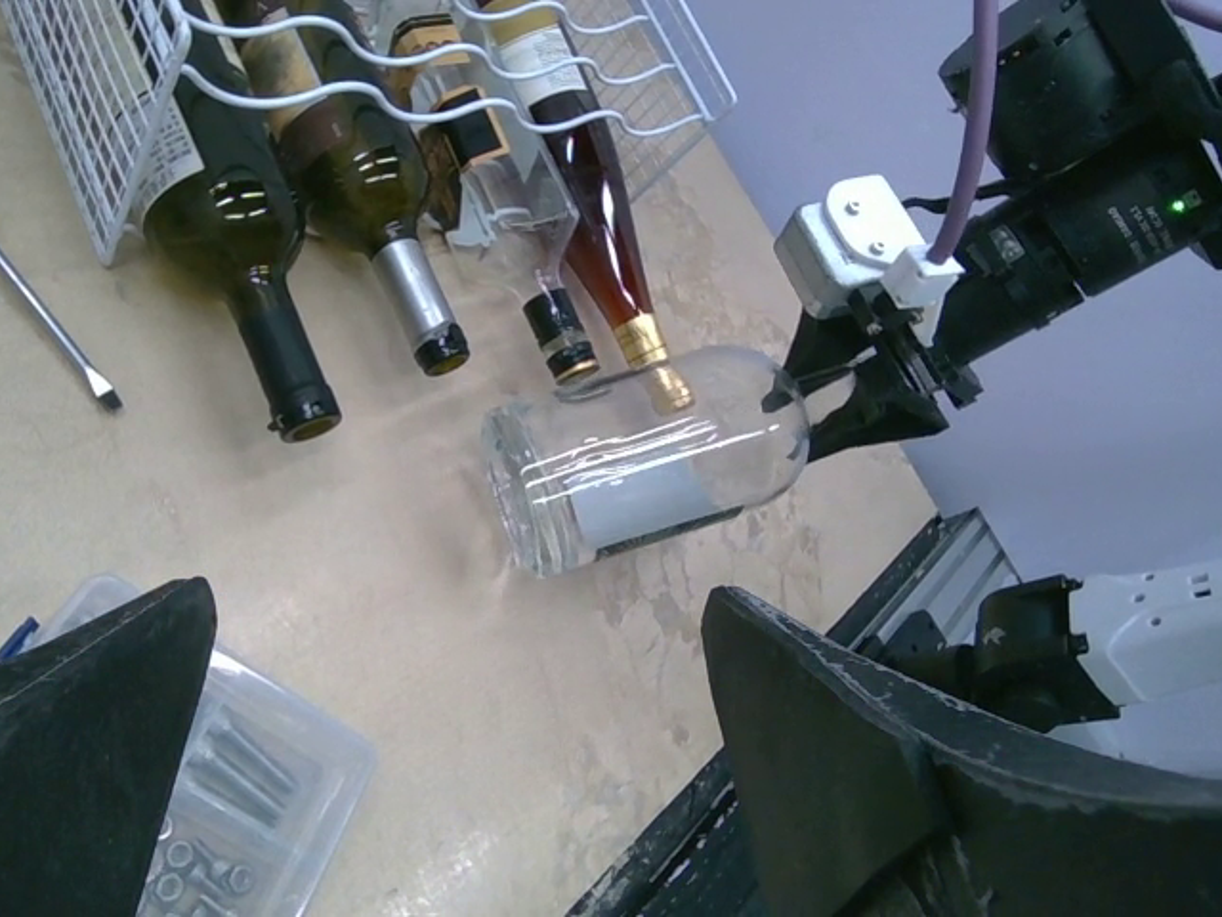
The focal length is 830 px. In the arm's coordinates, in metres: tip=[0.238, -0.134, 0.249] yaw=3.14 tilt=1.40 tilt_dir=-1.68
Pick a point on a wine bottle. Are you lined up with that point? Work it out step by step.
Wine bottle: pixel (348, 151)
Spot straight below the gripper: (152, 784)
Error right in the picture ≈ 0.020 m
Error up in the picture ≈ 0.304 m
Picture right, in the arm's axes = (cos(yaw), sin(yaw)) = (cos(3.14), sin(3.14)) = (-1.000, 0.002)
Picture up, in the arm's axes = (-sin(yaw), cos(yaw)) = (-0.002, -1.000)
Move = error right × picture right + error up × picture up = 0.020 × (-1.000, 0.002) + 0.304 × (-0.002, -1.000) = (-0.021, -0.304) m
New position = tip + move = (0.238, -0.134) + (-0.021, -0.304) = (0.217, -0.438) m
Distance to move = √((-0.021)² + (-0.304)²) = 0.305 m
Lined up (within 0.02 m)? 0.305 ≥ 0.02, so no
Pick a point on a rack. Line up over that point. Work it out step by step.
Rack: pixel (84, 39)
Spot straight below the gripper: (152, 784)
Error right in the picture ≈ -0.107 m
Error up in the picture ≈ 0.291 m
Picture right, in the arm's axes = (cos(yaw), sin(yaw)) = (cos(3.14), sin(3.14)) = (-1.000, 0.002)
Picture up, in the arm's axes = (-sin(yaw), cos(yaw)) = (-0.002, -1.000)
Move = error right × picture right + error up × picture up = -0.107 × (-1.000, 0.002) + 0.291 × (-0.002, -1.000) = (0.106, -0.291) m
New position = tip + move = (0.238, -0.134) + (0.106, -0.291) = (0.344, -0.425) m
Distance to move = √(0.106² + (-0.291)²) = 0.310 m
Lined up already (within 0.02 m)? 0.310 ≥ 0.02, so no
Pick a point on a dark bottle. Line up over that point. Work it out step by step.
Dark bottle: pixel (602, 253)
Spot straight below the gripper: (152, 784)
Error right in the picture ≈ 0.206 m
Error up in the picture ≈ 0.346 m
Picture right, in the arm's axes = (cos(yaw), sin(yaw)) = (cos(3.14), sin(3.14)) = (-1.000, 0.002)
Picture up, in the arm's axes = (-sin(yaw), cos(yaw)) = (-0.002, -1.000)
Move = error right × picture right + error up × picture up = 0.206 × (-1.000, 0.002) + 0.346 × (-0.002, -1.000) = (-0.207, -0.346) m
New position = tip + move = (0.238, -0.134) + (-0.207, -0.346) = (0.031, -0.480) m
Distance to move = √((-0.207)² + (-0.346)²) = 0.403 m
Lined up already (within 0.02 m)? 0.403 ≥ 0.02, so no
